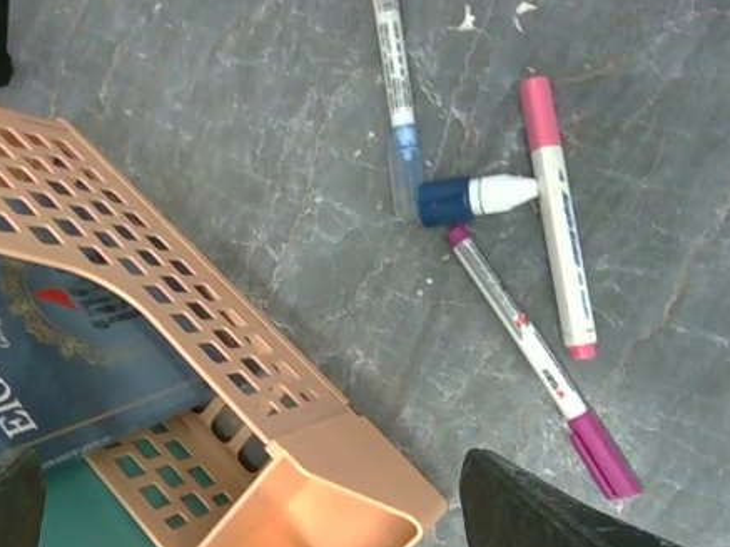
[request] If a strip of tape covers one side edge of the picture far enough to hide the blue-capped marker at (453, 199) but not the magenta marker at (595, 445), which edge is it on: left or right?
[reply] left
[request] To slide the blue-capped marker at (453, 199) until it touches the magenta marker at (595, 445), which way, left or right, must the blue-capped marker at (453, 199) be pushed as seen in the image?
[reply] right
